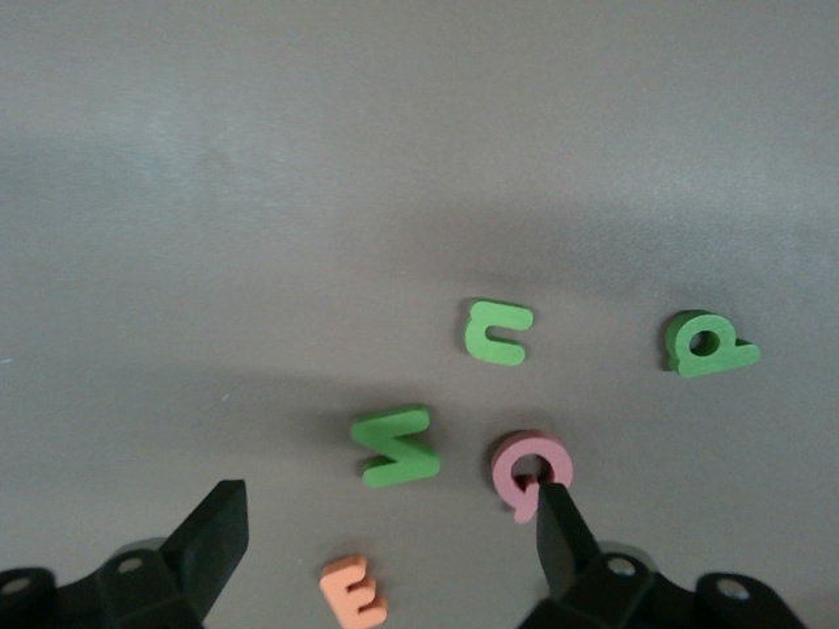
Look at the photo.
The correct sideways move for the gripper to line up with the orange letter at pixel [354, 590] is to the left.
Relative to the gripper's fingertips, the more distant of the green letter at pixel [397, 448] and the pink letter at pixel [531, 469] is the pink letter.
Toward the orange letter at pixel [354, 590], the green letter at pixel [397, 448] must move in the image in this vertical direction: down.
